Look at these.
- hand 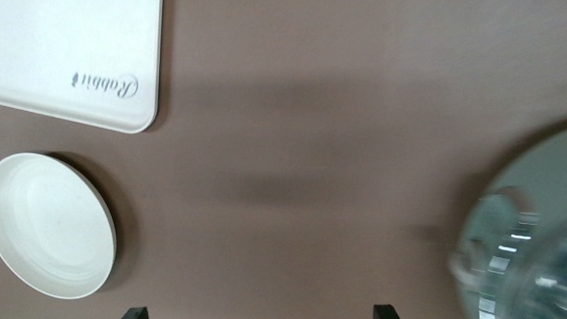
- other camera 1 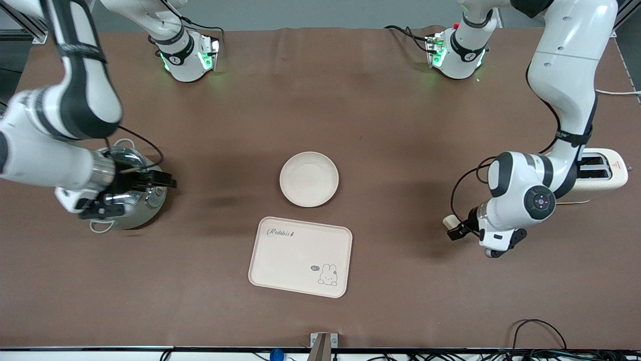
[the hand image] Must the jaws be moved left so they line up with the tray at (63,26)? Yes.
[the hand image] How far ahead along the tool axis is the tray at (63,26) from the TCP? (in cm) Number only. 27
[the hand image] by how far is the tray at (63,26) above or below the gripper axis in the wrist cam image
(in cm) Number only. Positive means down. -19
